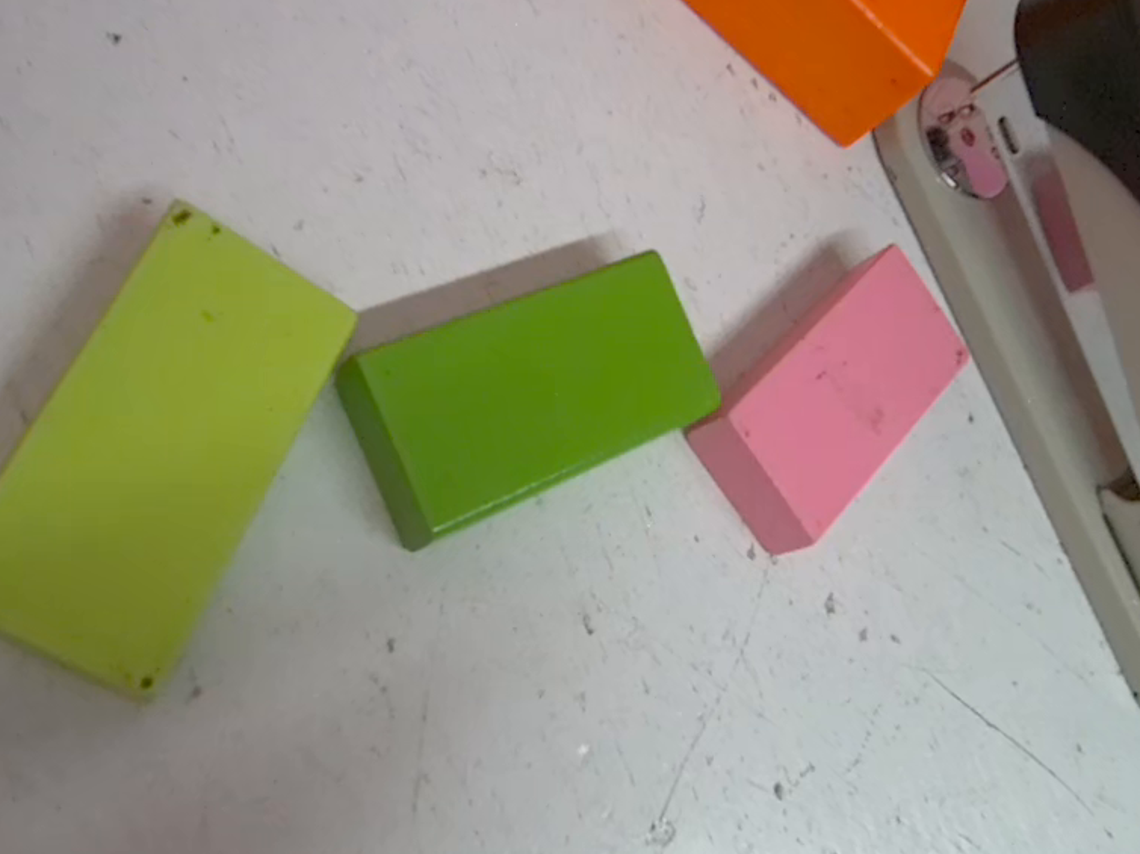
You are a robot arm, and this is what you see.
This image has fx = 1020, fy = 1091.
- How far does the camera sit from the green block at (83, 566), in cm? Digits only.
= 13.0
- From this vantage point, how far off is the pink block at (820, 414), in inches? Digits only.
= 7.5
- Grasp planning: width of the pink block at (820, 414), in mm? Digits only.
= 30
